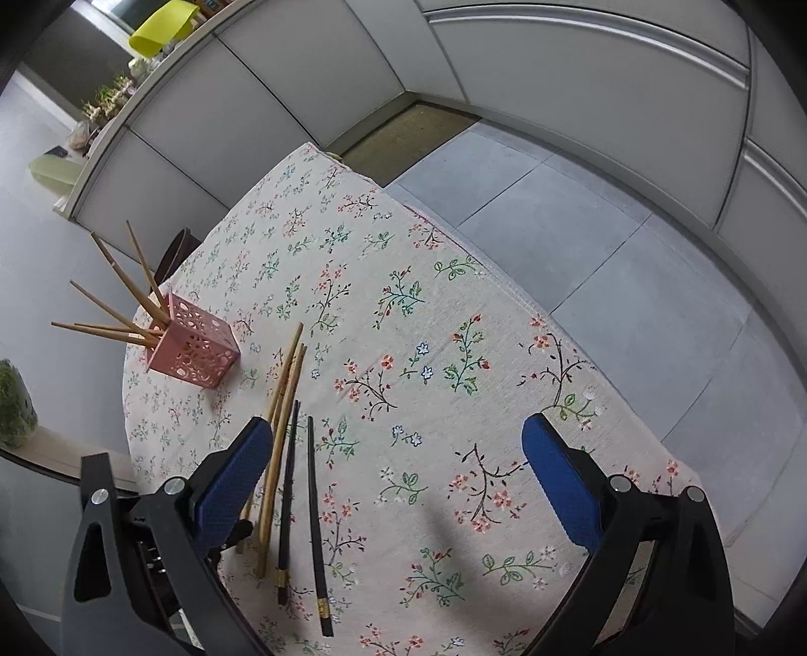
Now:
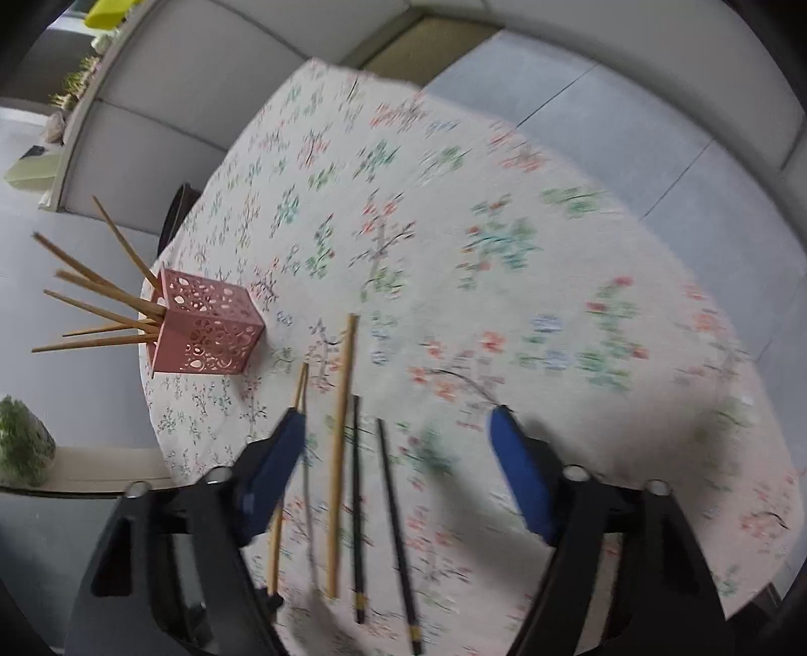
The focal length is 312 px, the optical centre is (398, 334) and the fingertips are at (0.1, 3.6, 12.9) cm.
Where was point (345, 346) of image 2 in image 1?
[294, 366]
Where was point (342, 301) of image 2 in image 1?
[297, 336]
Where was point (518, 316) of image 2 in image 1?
[406, 345]
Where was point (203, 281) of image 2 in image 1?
[198, 310]
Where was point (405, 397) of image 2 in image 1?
[329, 400]
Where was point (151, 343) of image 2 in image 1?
[149, 347]
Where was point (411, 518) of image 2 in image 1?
[325, 495]
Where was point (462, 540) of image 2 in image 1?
[360, 510]
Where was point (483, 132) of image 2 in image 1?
[408, 221]
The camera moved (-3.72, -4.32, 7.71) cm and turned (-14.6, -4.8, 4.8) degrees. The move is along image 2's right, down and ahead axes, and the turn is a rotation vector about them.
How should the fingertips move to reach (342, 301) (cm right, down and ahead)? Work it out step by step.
In image 1: (297, 336)
Lens distortion: small
With the camera's turn undone = (297, 336) rotated by (14.6, 4.8, -4.8) degrees = (320, 263)
Shift in y = 263 − 301 = -38 px
Pixels from centre = 263 − 334 = -71 px
Depth = (focal length × move down − pixels from centre × move ahead) ÷ shift = (312 × (-4.32) − (-71) × 7.71) ÷ (-38) = (-1347.84 − (-547.41)) ÷ (-38) = -800.43 ÷ (-38) = 21.1 cm
Right of the camera = (x − centre x) × depth ÷ focal length = (342 − 398) × 21.1 ÷ 312 = -3.8 cm
Down from the camera = (y − centre y) × depth ÷ focal length = (301 − 334) × 21.1 ÷ 312 = -2.2 cm
From the fingertips = (right, down, depth) − fingertips = (-3.8, -2.2, 21.1) − (0.1, 3.6, 12.9) = (-3.9, -5.8, 8.2) cm
Is that point where the fingertips would close? no
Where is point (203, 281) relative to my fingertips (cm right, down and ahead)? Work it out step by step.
In image 1: (198, 310)
Lens distortion: too large to triangulate
Depth ≈ 25.3 cm
Right of the camera ≈ -18.6 cm
Down from the camera ≈ -5.0 cm
From the fingertips = (right, down, depth) − fingertips = (-18.6, -5.0, 25.3) − (0.1, 3.6, 12.9) = (-18.7, -8.6, 12.4) cm
Is that point where the fingertips would close? no
